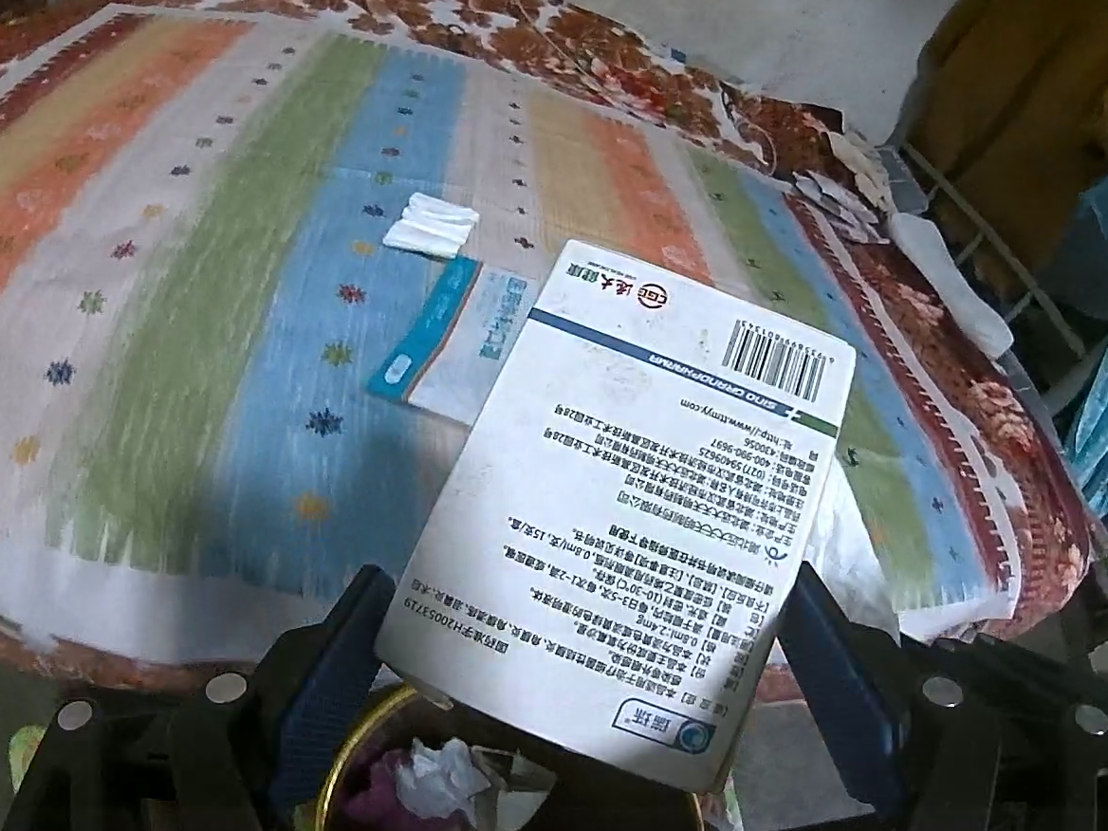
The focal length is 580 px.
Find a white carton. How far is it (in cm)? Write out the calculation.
Location: (599, 579)
Endpoints: (463, 447), (793, 579)
Size in the image = sqrt((793 - 463)**2 + (579 - 447)**2) = 355 px
Actual size ~ 6.8 cm
Depth = focal length * actual size / size in the image = 580 * 6.8 / 355 = 11.1 cm
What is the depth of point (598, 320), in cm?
12.1
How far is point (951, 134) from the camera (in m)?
1.103
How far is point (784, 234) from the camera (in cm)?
86.8
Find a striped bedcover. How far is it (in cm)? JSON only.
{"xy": [108, 322], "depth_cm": 28.3}
